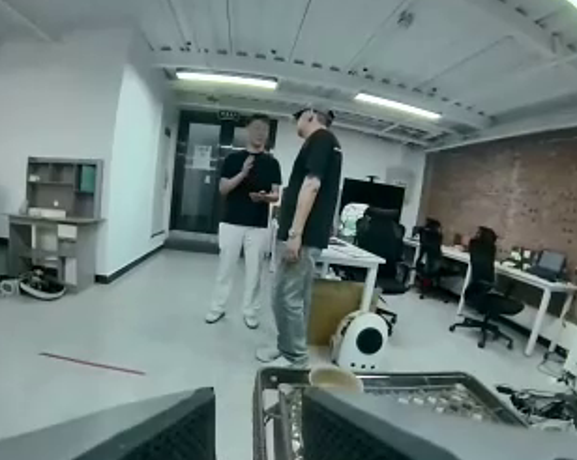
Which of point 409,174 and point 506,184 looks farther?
point 409,174

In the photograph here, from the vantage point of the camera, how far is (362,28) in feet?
8.045

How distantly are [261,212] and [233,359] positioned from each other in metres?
1.079

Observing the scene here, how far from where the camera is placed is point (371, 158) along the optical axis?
16.675 feet

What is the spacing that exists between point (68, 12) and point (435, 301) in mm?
5626

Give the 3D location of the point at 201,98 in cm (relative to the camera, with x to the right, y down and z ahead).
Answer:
(-141.5, -225.0, 439.4)

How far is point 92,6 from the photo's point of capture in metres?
1.962

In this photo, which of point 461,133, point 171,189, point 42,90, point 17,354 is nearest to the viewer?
point 17,354

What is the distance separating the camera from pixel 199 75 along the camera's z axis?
2917mm

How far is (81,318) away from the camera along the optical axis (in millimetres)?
1764

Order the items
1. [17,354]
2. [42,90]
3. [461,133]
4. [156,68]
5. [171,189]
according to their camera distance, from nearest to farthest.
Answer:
[17,354] → [42,90] → [156,68] → [461,133] → [171,189]

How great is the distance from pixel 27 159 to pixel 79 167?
28.38 inches

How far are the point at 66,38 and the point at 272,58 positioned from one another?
240.7cm

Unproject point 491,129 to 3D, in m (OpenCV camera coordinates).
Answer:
(3.011, -1.495, 3.697)

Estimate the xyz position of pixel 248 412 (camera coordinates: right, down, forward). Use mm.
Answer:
(-185, 922, 1246)

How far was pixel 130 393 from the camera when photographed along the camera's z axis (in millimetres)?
1162

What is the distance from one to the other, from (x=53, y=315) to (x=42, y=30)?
9.596ft

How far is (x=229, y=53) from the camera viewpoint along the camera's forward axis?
10.374 feet

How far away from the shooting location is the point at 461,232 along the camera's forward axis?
4192 millimetres

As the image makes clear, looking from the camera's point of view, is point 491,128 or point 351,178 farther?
point 351,178

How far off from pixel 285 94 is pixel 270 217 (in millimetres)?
2716

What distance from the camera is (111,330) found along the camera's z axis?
172.0cm

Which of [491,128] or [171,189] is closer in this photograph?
[491,128]
